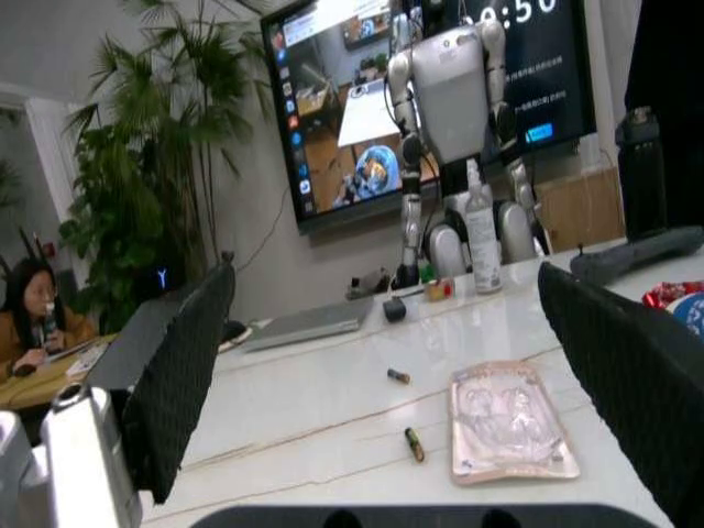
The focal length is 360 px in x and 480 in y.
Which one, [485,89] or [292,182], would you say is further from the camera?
[292,182]

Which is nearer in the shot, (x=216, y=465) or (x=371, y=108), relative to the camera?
(x=216, y=465)

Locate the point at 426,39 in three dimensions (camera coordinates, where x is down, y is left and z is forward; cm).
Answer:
(-51.2, -23.7, 108.1)

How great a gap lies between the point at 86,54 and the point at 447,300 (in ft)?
11.029

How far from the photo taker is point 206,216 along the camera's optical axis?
288.4cm

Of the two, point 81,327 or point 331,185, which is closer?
point 81,327

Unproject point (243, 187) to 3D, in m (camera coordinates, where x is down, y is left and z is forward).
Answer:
(-0.454, 0.830, 2.829)

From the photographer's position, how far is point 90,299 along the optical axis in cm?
260.0

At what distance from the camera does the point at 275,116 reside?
268.7cm

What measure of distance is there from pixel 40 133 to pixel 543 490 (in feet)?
11.393

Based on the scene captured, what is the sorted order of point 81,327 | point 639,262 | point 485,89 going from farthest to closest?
point 81,327, point 485,89, point 639,262

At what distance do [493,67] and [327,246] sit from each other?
1.820 metres

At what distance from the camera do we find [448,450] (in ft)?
1.246

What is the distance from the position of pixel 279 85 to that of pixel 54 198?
5.933 ft

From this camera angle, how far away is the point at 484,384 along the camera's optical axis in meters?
0.453

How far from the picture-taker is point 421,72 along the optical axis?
3.426 ft

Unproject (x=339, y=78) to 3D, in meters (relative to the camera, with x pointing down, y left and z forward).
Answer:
(-0.953, 0.062, 2.449)

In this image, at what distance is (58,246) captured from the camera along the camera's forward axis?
3.142 meters

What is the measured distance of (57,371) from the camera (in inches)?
59.56

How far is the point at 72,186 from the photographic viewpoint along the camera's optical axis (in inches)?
107.80

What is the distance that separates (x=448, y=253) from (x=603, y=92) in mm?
1679

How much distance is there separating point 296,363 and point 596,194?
2.002 m

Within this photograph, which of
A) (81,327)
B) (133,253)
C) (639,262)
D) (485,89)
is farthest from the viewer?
(133,253)
